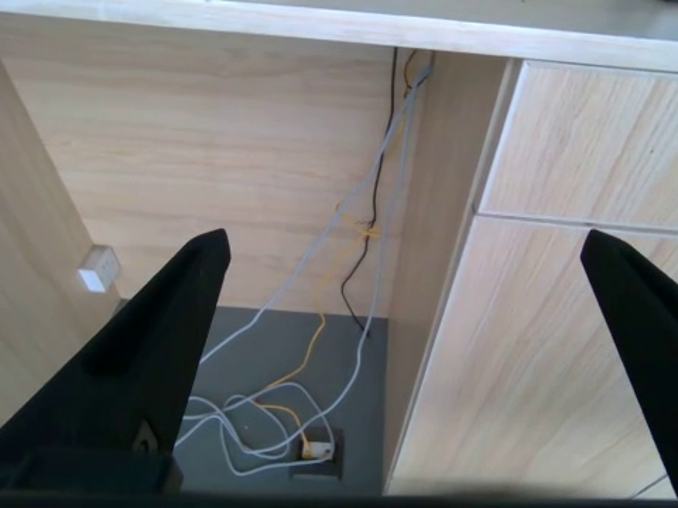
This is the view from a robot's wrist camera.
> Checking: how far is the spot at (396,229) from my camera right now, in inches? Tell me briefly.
The spot at (396,229) has a depth from the camera of 42.7 in.
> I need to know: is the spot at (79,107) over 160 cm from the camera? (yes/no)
no
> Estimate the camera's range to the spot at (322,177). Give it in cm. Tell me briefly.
Measured from the camera, the spot at (322,177) is 102.7 cm away.
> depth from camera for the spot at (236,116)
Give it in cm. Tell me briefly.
From where the picture was taken, the spot at (236,116) is about 95.3 cm away.
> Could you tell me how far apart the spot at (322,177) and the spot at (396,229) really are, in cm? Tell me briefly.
The distance separating the spot at (322,177) and the spot at (396,229) is roughly 20.9 cm.
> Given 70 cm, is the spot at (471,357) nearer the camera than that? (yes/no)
yes
